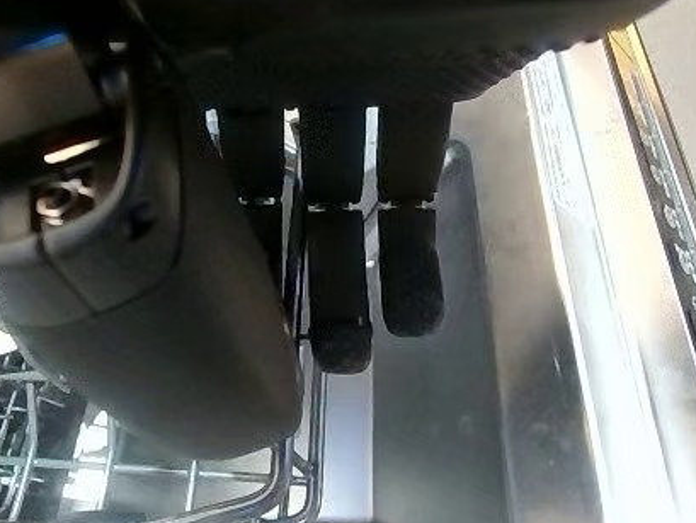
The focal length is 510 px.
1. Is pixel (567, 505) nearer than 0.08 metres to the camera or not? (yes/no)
No
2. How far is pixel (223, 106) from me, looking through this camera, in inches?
3.1
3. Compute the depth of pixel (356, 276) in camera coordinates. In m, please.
0.131
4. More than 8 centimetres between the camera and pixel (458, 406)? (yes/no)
Yes
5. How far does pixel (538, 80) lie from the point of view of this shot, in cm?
20.8
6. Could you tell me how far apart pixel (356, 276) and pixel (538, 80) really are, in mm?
123
